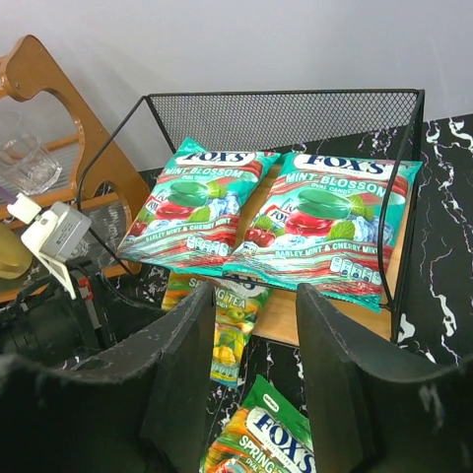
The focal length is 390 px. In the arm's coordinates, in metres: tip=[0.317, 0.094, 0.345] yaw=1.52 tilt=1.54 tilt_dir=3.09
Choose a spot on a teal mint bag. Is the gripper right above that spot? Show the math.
Teal mint bag: at (183, 231)
Spot straight below the gripper: (343, 449)
Error right in the image: about -0.103 m
Error up in the image: about 0.154 m
Image right, in the arm's axes = (cos(yaw), sin(yaw)) = (cos(1.52), sin(1.52)) = (0.051, 0.999)
Image up, in the arm's axes = (-sin(yaw), cos(yaw)) = (-0.999, 0.051)
Move = error right * image right + error up * image up = -0.103 * (0.051, 0.999) + 0.154 * (-0.999, 0.051) = (-0.159, -0.095) m
New position = tip + move = (0.317, 0.094) + (-0.159, -0.095) = (0.158, -0.001) m
Length of the move = sqrt((-0.159)^2 + (-0.095)^2) = 0.185 m
Lined up (within 0.02 m)? 0.185 >= 0.02, so no
